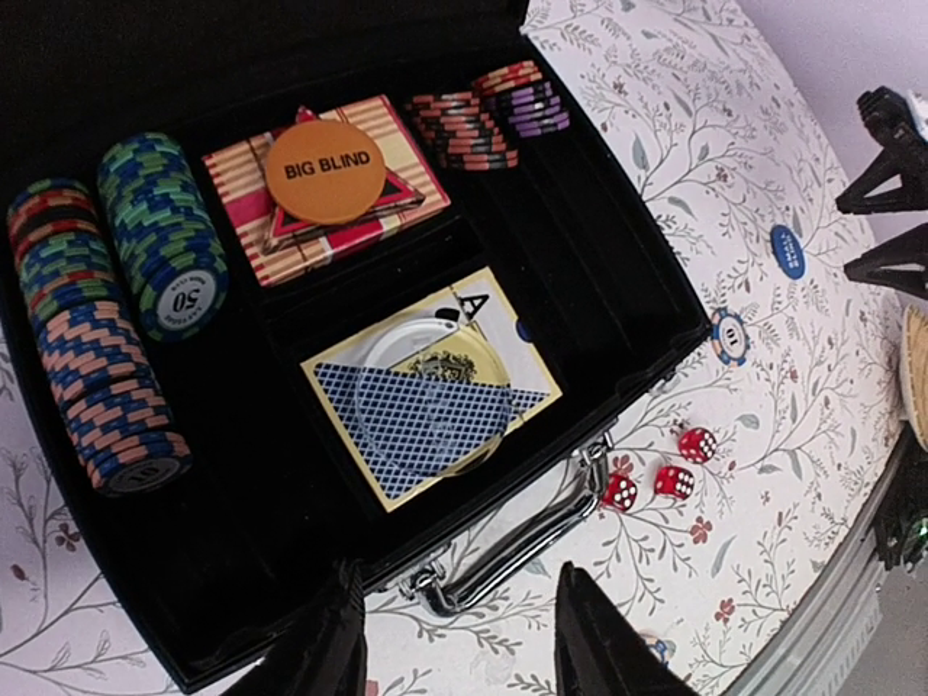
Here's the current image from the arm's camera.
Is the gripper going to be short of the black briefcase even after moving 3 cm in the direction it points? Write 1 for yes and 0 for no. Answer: 1
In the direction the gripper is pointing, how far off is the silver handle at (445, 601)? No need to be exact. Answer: Approx. 6 cm.
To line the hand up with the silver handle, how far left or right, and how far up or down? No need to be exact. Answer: 1 cm to the left / 9 cm down.
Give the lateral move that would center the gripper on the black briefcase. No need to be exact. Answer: 10 cm to the left.
